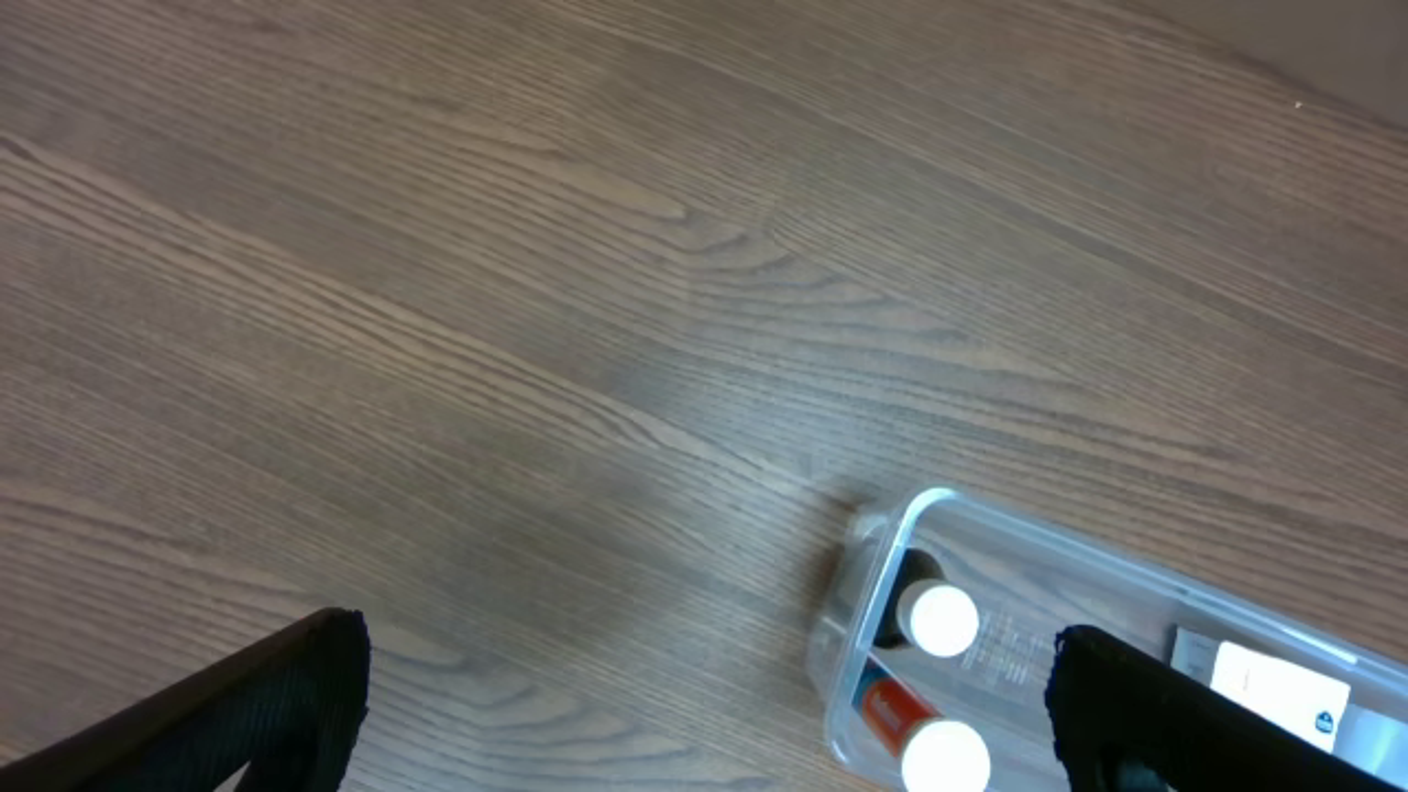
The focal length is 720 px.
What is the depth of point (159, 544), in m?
0.378
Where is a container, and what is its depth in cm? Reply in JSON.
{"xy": [1048, 581], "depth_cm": 42.4}
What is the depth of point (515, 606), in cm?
39.3
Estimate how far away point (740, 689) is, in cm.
40.1
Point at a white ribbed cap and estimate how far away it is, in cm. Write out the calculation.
Pixel: (931, 757)
Endpoints: (903, 755), (988, 755)
Size in pixels = 988 - 903 = 85 px
Real size ~ 3.3 cm
Depth = focal length * real size / size in pixels = 720 * 3.3 / 85 = 28.0 cm
